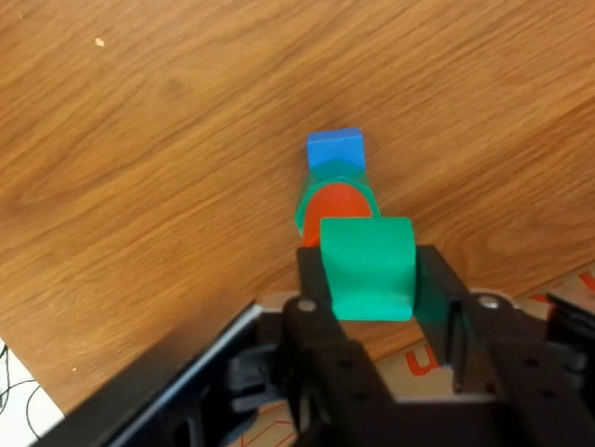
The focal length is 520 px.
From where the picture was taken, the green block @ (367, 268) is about 6.4 inches away.
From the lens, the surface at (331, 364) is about 3.8 inches away.
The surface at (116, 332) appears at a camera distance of 14.3 inches.
